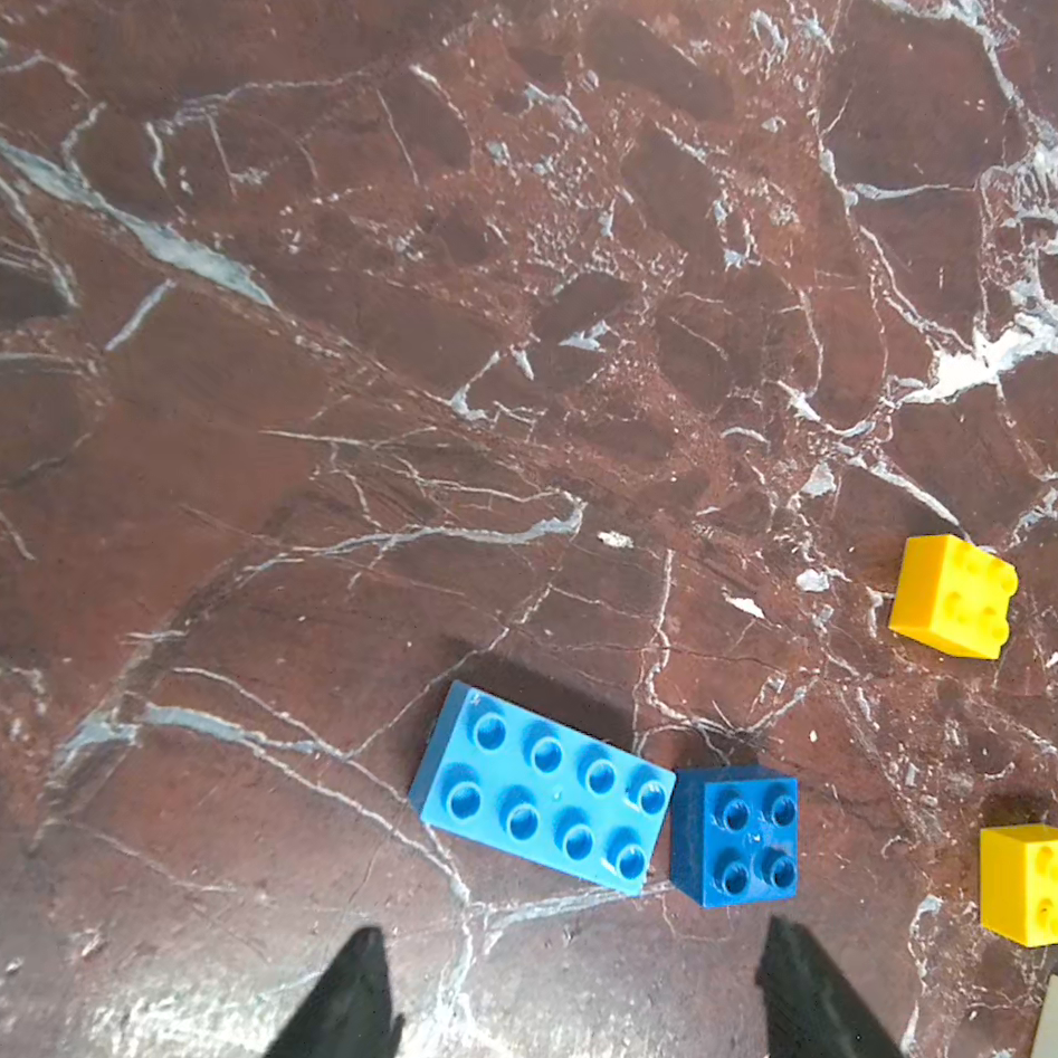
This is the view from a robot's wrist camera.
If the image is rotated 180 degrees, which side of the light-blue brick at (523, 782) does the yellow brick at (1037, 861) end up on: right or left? Left.
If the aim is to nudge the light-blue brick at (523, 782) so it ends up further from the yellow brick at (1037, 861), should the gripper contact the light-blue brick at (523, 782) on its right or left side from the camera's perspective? Right.
